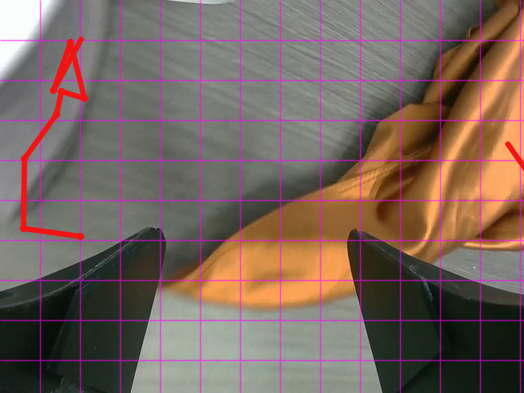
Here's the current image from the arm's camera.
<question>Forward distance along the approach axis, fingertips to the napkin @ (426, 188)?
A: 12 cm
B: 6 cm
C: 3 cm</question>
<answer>B</answer>
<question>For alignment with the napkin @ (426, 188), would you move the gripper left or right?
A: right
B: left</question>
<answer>A</answer>
